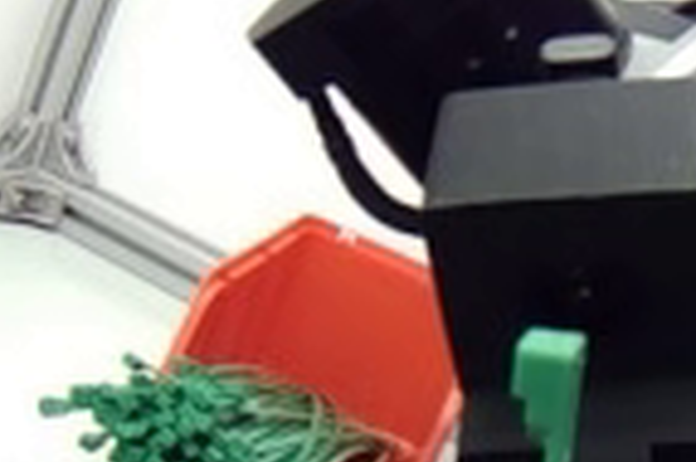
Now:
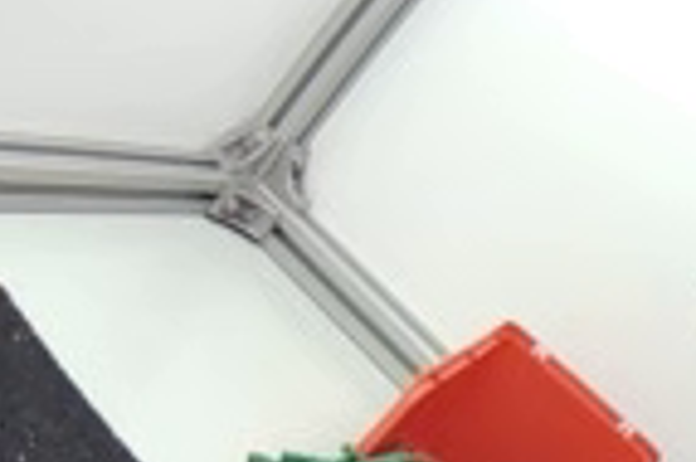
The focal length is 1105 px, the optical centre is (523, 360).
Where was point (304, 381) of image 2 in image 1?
[124, 342]
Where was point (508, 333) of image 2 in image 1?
[307, 225]
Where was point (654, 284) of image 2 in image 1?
hidden
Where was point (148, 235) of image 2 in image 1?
out of view
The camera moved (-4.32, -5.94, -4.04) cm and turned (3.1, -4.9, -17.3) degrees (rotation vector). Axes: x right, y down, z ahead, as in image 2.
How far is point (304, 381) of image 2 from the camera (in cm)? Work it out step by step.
Match in image 1: (124, 342)
Lens distortion: too large to triangulate
Estimated depth ≈ 78.1 cm
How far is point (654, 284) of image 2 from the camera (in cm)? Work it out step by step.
Match in image 1: hidden, so can't triangulate
Estimated depth ≈ 85.5 cm
